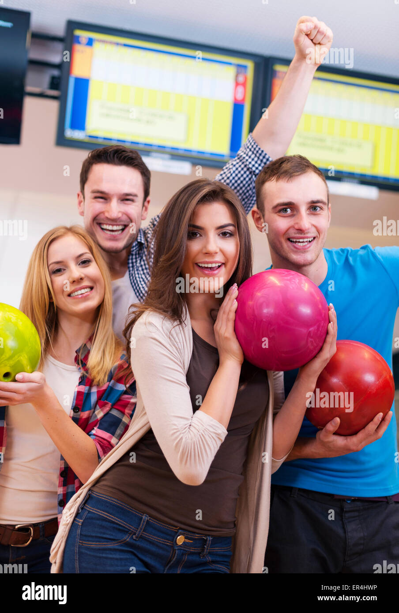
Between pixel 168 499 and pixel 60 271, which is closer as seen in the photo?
pixel 168 499

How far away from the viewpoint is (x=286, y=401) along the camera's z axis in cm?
171

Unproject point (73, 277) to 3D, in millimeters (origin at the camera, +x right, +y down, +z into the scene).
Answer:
(-448, -103, 2053)

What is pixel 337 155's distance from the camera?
3021 millimetres

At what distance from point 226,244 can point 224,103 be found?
59.7 inches

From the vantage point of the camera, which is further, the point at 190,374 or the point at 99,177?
the point at 99,177

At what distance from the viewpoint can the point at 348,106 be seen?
304 centimetres

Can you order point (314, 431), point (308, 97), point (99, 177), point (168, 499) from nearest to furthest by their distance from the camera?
point (168, 499), point (314, 431), point (99, 177), point (308, 97)

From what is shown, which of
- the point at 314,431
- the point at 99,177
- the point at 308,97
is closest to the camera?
the point at 314,431

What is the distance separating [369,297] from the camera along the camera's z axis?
1.89 m

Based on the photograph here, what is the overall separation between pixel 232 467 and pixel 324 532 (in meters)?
0.45

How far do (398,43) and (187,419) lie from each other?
8.26 feet

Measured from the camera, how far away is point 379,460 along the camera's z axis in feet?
6.09

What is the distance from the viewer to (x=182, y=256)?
161 centimetres

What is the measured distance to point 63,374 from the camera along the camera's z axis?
202 centimetres

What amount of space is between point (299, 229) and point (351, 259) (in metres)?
0.25

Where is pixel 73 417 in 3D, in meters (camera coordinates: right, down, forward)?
(-0.42, 0.37, 1.92)

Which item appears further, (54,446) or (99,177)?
(99,177)

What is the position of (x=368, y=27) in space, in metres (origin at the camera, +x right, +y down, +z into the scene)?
(0.85, -1.41, 2.92)

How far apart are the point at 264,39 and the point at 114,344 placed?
1.89m

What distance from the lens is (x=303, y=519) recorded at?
1839mm

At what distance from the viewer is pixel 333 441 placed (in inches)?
66.5

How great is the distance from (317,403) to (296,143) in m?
1.72
